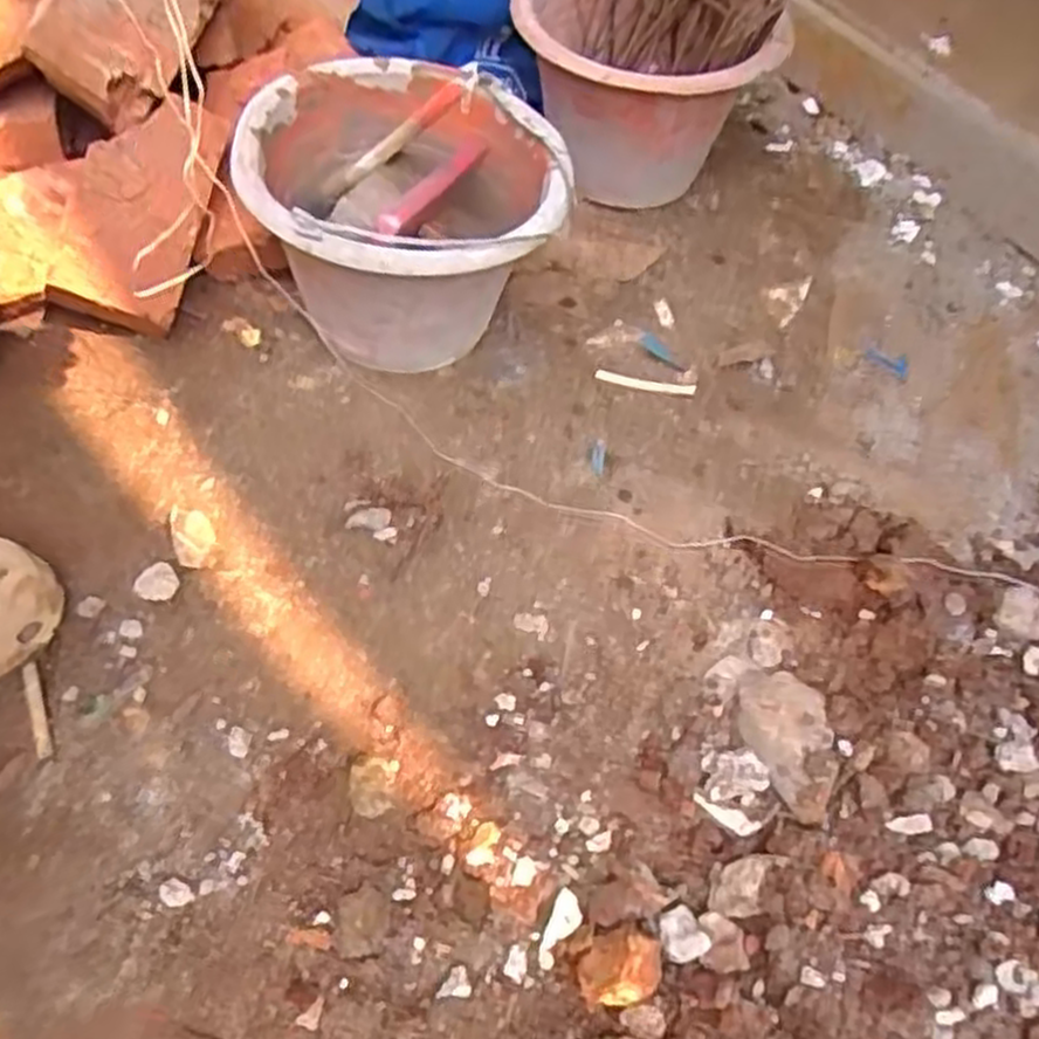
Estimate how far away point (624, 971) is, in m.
0.50
